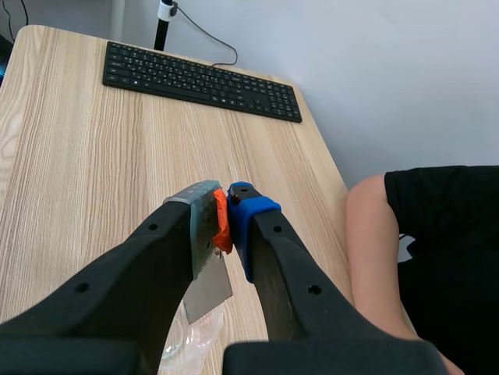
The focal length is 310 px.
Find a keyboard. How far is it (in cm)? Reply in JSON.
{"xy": [136, 69], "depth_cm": 56.4}
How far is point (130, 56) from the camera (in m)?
0.576
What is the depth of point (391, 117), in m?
0.722
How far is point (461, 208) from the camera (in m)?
0.456
